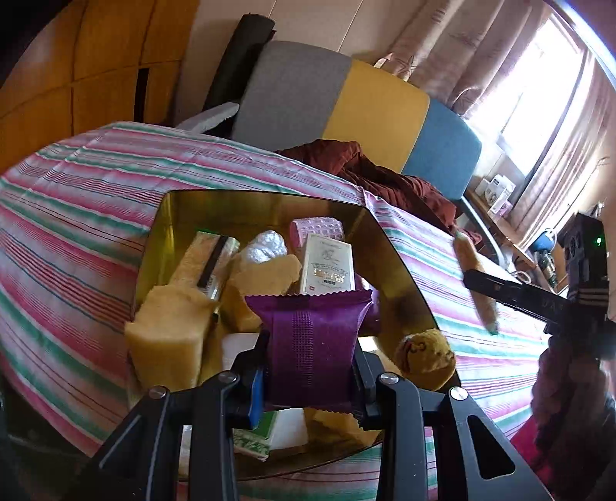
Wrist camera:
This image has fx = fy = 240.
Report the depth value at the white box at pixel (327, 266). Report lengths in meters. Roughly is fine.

about 0.22 m

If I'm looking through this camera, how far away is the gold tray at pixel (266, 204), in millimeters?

about 291 mm

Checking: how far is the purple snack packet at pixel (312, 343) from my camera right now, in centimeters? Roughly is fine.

about 9 cm

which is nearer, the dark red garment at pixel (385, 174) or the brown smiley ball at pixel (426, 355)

the brown smiley ball

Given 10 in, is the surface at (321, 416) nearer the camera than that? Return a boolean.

true

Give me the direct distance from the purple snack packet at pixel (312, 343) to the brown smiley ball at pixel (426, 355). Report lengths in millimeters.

about 138 mm

